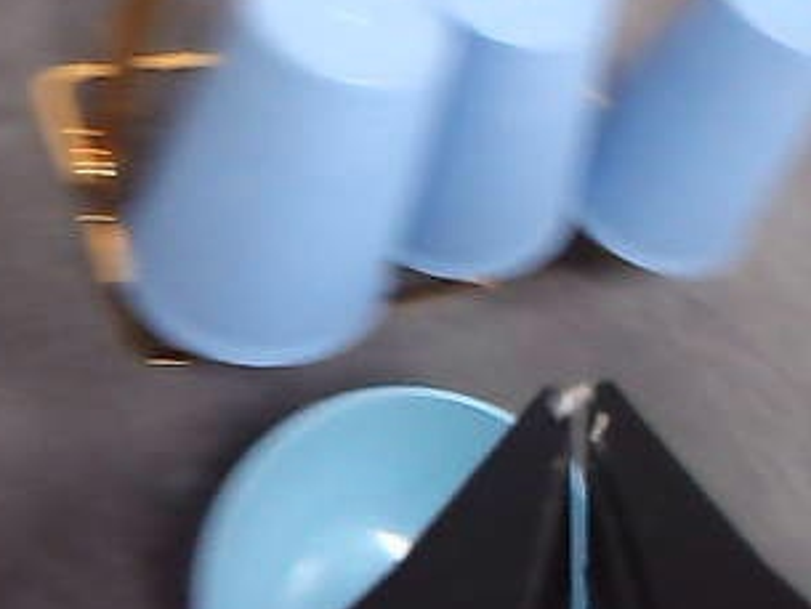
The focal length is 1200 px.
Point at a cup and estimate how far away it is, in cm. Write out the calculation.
Pixel: (277, 192)
Opposite edges: (173, 120), (415, 192)
Size in the image = √((415 − 173)² + (192 − 120)²) = 252 px
Real size ≈ 7.1 cm
Distance = focal length × real size ÷ size in the image = 1200 × 7.1 ÷ 252 = 33.8 cm
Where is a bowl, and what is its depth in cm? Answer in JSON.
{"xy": [331, 498], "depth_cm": 36.5}
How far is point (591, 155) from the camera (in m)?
0.448
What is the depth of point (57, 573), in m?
0.348
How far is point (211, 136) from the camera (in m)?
0.327
